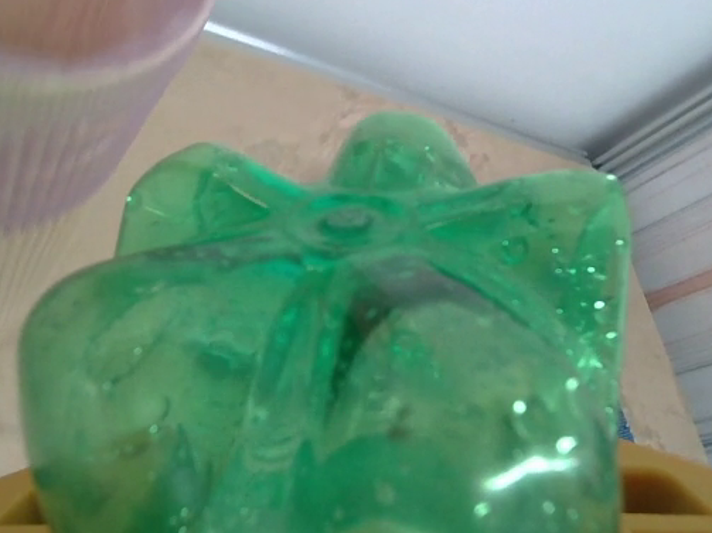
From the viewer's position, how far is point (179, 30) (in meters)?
0.163

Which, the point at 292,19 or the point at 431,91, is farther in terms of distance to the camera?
the point at 431,91

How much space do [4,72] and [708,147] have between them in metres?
0.995

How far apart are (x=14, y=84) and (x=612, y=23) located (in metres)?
0.845

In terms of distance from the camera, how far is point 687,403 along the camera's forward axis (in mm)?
864

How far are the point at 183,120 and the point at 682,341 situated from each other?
2.652ft

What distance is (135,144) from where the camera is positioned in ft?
1.583

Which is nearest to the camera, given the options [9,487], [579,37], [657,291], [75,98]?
[9,487]

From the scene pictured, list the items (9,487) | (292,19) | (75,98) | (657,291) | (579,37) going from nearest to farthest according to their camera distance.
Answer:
(9,487), (75,98), (292,19), (579,37), (657,291)

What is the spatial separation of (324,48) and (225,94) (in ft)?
0.771

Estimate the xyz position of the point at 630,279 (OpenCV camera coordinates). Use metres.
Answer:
(0.426, 0.019, 0.867)

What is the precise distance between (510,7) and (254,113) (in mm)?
394

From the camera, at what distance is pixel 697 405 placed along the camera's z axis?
0.852m

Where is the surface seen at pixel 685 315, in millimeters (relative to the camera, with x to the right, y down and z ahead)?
(517, 77, 878)

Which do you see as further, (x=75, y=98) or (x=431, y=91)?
(x=431, y=91)

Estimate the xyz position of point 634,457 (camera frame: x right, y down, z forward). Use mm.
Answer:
(37, 25, 75)

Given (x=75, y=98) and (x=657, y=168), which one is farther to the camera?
(x=657, y=168)

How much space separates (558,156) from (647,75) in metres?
0.191

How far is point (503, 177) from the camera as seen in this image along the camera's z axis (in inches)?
31.00

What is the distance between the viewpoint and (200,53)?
571 millimetres

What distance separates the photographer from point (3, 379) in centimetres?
35.7

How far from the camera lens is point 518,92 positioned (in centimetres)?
88.4

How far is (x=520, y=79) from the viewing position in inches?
33.73
